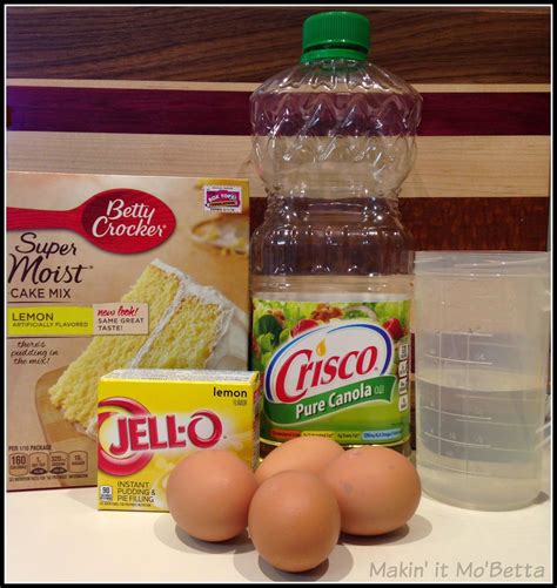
* **the plastic measuring cup longest dimension:** 0.143 m.
* **the bottle of canola oil at (x=335, y=244) grip opening:** 0.105 m.
* **the yellow pudding box at (x=168, y=428) distance from viewpoint:** 0.495 m.
* **object width the cake mix box at (x=112, y=302):** 0.160 m.
* **the bottle of canola oil at (x=335, y=244) major axis length:** 0.284 m.
* **gripper opening for the plastic measuring cup:** 0.073 m.
